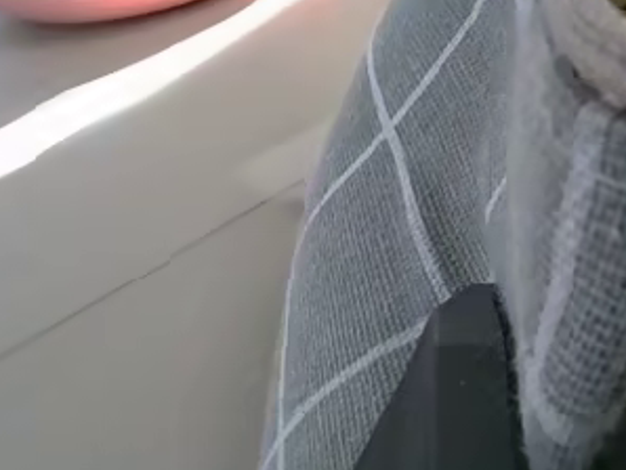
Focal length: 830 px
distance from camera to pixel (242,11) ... 15.5 in
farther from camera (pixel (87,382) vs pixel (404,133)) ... Pixel (87,382)
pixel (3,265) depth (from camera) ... 11.1 in
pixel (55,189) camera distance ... 12.2 in
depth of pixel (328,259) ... 5.0 in
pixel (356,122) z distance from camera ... 5.5 in
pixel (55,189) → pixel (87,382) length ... 4.1 in
